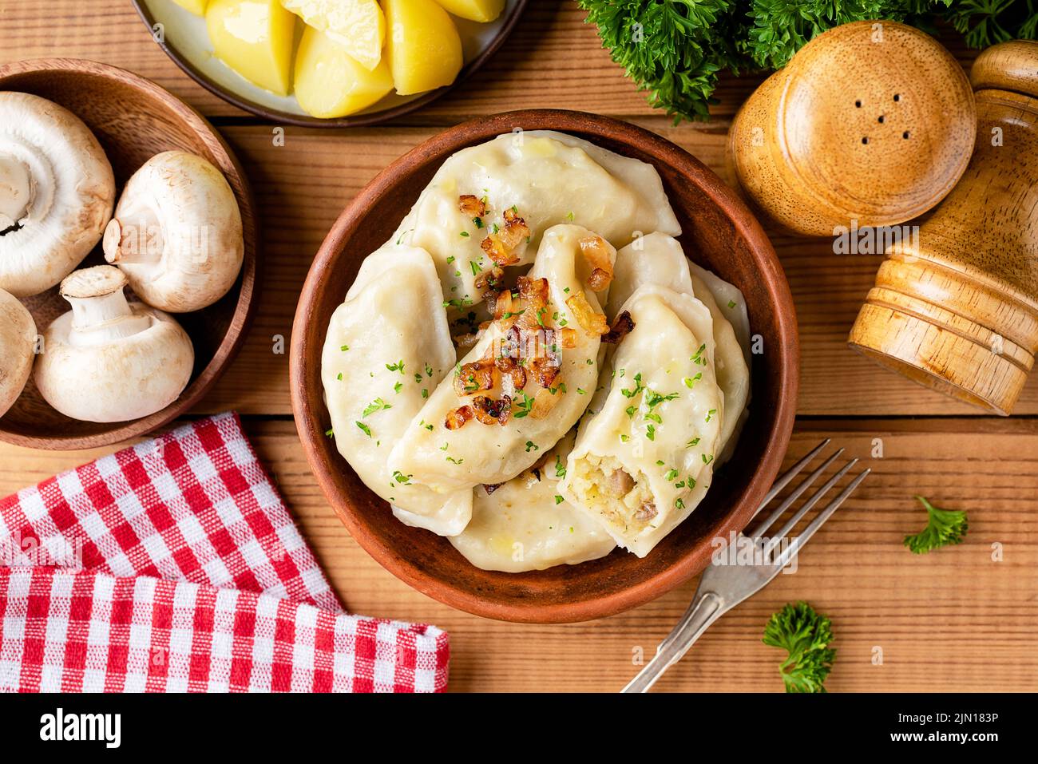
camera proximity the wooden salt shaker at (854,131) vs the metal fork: wooden salt shaker
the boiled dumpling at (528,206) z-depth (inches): 16.9
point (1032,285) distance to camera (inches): 17.0
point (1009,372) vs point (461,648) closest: point (1009,372)
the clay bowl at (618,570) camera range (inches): 17.7
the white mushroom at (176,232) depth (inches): 17.7
